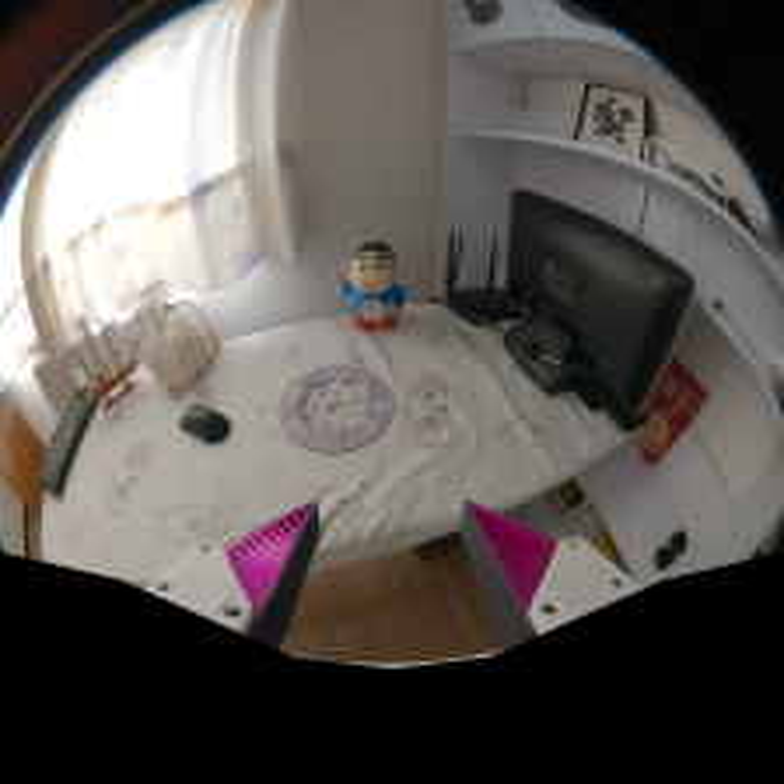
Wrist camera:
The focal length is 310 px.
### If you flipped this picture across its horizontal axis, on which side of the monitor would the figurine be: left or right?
Left.

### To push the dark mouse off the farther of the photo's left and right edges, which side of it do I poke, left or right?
Left.

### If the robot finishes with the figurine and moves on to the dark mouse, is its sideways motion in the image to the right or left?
Left.

